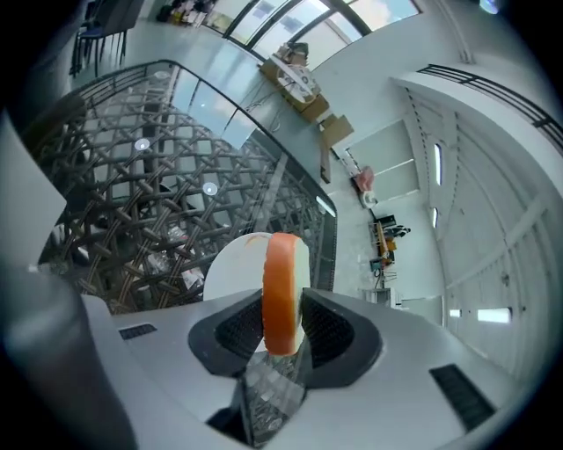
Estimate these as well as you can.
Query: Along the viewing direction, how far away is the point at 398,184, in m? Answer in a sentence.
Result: The distance from the camera to the point at 398,184 is 4.413 m.
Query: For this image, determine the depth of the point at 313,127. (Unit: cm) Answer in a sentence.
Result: The point at 313,127 lies at roughly 268.3 cm from the camera.
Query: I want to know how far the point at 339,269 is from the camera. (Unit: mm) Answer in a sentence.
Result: Relative to the camera, the point at 339,269 sits at a depth of 2270 mm.
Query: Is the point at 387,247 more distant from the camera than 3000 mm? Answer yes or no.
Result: Yes.
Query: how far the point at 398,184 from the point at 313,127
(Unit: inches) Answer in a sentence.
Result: From the point at 398,184 to the point at 313,127 it is 177.8 in.
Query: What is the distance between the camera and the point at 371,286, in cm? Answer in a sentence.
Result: The camera is separated from the point at 371,286 by 355.1 cm.
